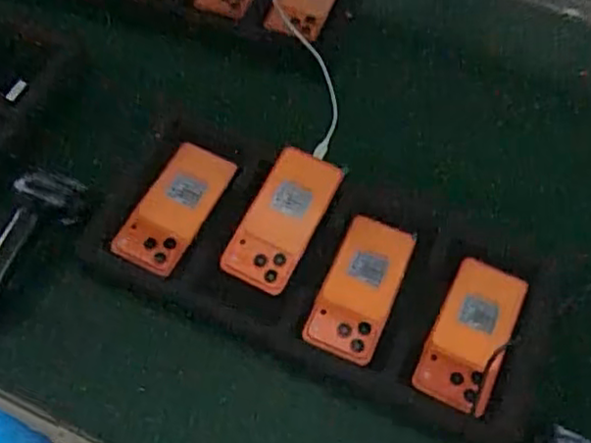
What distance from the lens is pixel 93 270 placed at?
74.3 cm

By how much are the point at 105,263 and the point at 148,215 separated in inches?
2.82

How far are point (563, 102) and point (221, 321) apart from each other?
818 millimetres

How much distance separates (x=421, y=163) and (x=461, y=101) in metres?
0.205

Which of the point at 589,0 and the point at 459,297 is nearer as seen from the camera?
the point at 459,297

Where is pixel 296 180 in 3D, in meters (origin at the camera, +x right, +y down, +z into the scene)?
(0.001, -0.047, 0.787)

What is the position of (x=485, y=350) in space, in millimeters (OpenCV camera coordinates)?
(195, 132, 705)

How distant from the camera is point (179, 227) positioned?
77.2 cm

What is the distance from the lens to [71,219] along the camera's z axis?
0.729m

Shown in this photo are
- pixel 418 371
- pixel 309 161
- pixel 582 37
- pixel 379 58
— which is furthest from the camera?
pixel 379 58

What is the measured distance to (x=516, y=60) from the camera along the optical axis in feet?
3.917

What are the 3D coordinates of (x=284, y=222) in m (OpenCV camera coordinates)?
(-0.012, 0.002, 0.774)

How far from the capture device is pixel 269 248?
2.487 feet

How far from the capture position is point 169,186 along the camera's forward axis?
793 mm

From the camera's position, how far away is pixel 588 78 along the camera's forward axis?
116.5cm

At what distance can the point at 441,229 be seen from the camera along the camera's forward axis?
1463 millimetres

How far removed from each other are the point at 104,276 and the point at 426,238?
90.4cm

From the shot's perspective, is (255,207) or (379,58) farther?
(379,58)

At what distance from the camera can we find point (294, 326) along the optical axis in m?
0.734

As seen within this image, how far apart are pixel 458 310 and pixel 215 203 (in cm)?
29.8

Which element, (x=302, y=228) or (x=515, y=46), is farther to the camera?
(x=515, y=46)

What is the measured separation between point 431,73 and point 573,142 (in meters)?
0.298

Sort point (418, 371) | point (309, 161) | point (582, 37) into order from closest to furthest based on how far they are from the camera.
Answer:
point (418, 371) < point (309, 161) < point (582, 37)
